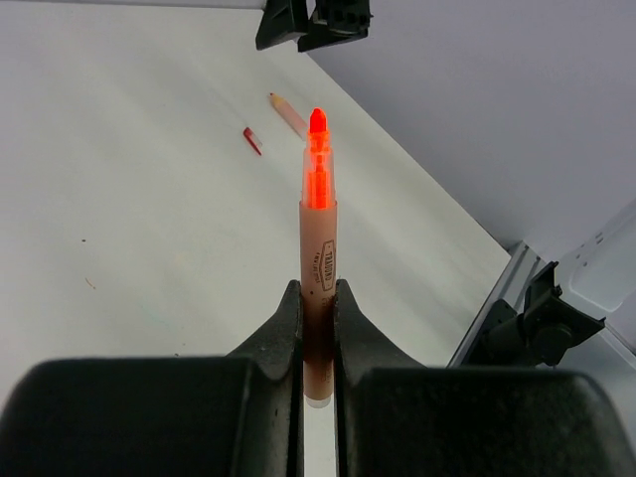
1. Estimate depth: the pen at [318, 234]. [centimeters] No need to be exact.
The pen at [318, 234] sits about 11 cm away.
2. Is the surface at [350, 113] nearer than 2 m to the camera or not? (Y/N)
Y
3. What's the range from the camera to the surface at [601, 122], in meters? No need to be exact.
I'd say 0.60 m.
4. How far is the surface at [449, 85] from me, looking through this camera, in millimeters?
Close to 709 mm.
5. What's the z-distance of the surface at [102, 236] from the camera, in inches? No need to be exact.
Roughly 14 in.
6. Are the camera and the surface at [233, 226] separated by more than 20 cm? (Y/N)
Y
